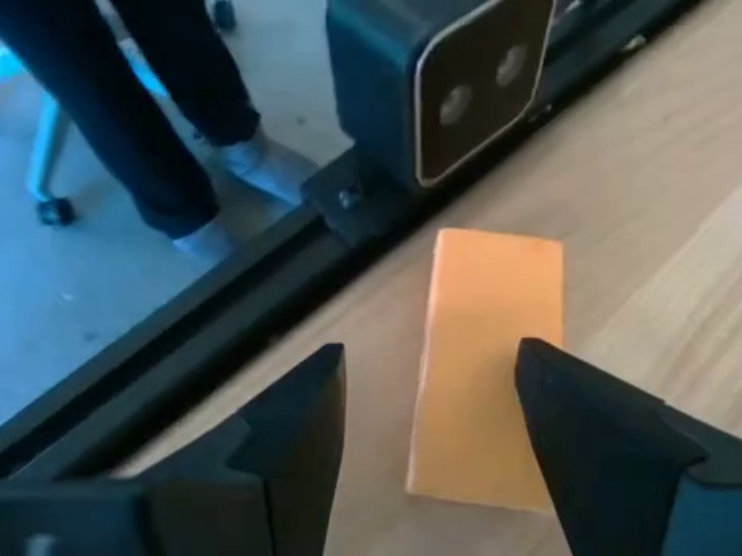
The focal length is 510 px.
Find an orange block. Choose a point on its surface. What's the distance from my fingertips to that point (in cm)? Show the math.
Where the fingertips would meet: pixel (442, 368), depth ~ 10.9 cm
Orange block: pixel (498, 270), depth ~ 11.9 cm
Forward = object depth - fingertip depth = 11.9 - 10.9 = 1.0 cm
Right of the fingertips ~ 1.4 cm
Down from the fingertips ~ -2.1 cm
Straight-line distance = sqrt(forward**2 + right**2 + down**2) = sqrt(1.0**2 + 1.4**2 + (-2.1)**2) = 2.7 cm
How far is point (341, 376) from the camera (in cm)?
9.3
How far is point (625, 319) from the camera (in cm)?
12.9
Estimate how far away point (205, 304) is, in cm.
12.7
